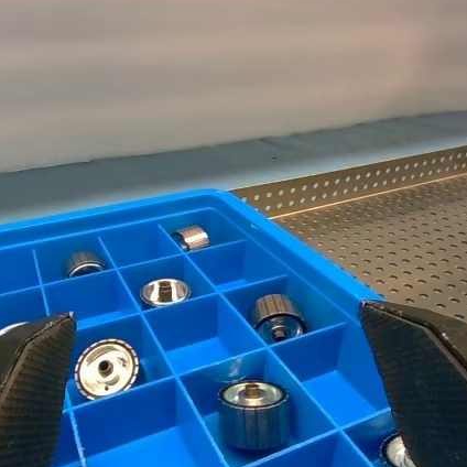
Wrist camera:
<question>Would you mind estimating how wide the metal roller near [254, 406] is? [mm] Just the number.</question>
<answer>32</answer>
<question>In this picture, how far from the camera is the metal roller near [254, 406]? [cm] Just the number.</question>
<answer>19.7</answer>
